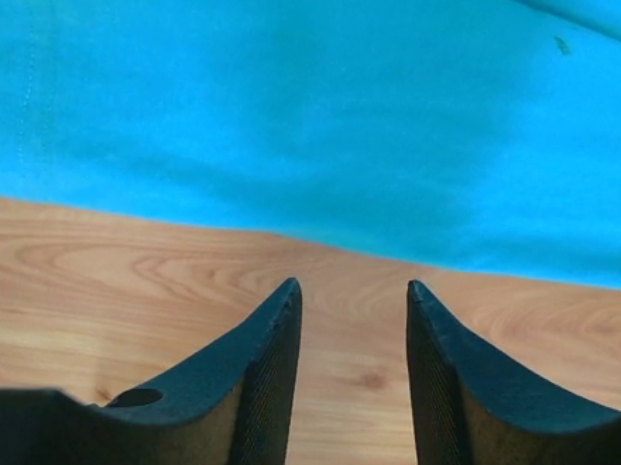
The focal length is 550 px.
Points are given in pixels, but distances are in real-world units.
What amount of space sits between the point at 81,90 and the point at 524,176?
0.554ft

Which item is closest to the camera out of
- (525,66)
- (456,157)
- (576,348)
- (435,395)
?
(435,395)

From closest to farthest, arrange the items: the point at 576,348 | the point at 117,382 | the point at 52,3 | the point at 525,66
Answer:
the point at 52,3 < the point at 525,66 < the point at 117,382 < the point at 576,348

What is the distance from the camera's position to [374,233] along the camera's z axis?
0.746 feet

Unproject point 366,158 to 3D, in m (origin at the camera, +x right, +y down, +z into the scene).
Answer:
(0.022, -0.028, 0.210)

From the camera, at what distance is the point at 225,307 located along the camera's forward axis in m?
0.249

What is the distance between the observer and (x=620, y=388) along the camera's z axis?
31.5cm

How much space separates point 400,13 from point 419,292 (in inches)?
3.79

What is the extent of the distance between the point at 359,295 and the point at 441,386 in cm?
16.8

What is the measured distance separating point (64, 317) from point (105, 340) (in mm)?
20

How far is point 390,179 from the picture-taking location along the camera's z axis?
21.6 cm

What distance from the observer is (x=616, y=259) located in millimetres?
245

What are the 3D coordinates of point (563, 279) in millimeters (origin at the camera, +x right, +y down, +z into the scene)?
(117, 22, 245)

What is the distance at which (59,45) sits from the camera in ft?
0.585

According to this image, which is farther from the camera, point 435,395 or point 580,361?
point 580,361

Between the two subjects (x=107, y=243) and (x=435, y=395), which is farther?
(x=107, y=243)

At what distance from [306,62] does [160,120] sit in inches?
2.14

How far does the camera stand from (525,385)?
0.260 ft

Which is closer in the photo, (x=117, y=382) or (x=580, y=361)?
(x=117, y=382)

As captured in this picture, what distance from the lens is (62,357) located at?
256 millimetres

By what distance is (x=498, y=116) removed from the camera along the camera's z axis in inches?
8.01

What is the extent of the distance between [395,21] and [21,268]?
17.2 cm

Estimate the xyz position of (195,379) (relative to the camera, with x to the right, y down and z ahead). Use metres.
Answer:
(-0.017, 0.022, 0.084)
